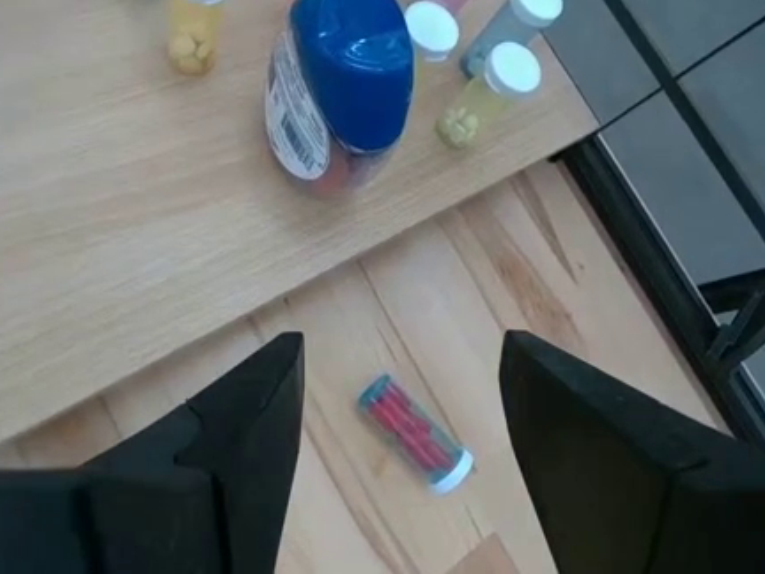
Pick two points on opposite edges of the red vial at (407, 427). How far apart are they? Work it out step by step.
True size ≈ 6.5 cm
Edges: (367, 387), (461, 481)
Size in the image = √((461 − 367)² + (481 − 387)²) = 133 px
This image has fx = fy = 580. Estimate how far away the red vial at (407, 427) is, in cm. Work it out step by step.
Distance = focal length × true size ÷ size in the image = 580 × 6.5 ÷ 133 = 28.3 cm
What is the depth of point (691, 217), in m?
1.61
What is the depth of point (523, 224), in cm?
37.4
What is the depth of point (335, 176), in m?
0.24
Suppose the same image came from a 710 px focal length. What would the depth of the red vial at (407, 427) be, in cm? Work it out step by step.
Distance = focal length × true size ÷ size in the image = 710 × 6.5 ÷ 133 = 34.7 cm
